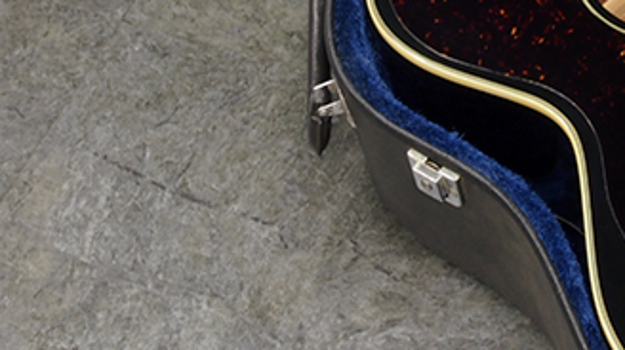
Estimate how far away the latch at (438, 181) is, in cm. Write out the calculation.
Edge pixels: (408, 149), (461, 207)
Real size ~ 4.1 cm
Apparent size = sqrt((461 - 408)**2 + (207 - 149)**2) = 79 px
Focal length ~ 2550 px
Distance from the camera = focal length * real size / apparent size = 2550 * 4.1 / 79 = 132.3 cm
